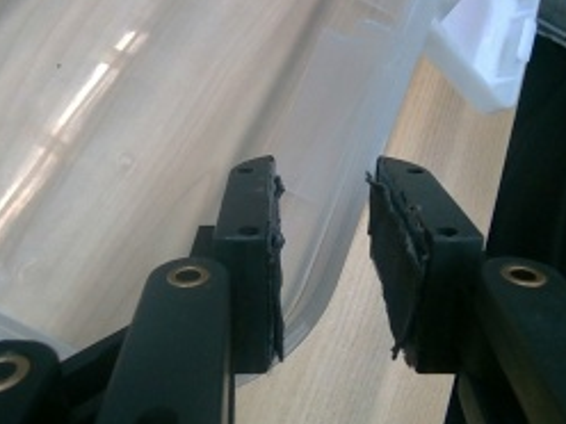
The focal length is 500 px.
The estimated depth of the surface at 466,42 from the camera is 16.0 centimetres.
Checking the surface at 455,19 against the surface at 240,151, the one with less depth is the surface at 455,19.
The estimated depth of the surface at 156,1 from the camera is 23.5 centimetres.
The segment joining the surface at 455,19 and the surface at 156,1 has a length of 14.4 centimetres.
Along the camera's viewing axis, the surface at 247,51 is 23.5 centimetres out.
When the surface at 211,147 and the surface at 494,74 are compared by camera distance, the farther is the surface at 211,147.
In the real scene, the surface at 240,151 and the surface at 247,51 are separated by 5.4 centimetres, point to point.
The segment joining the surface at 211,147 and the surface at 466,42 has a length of 10.8 centimetres.
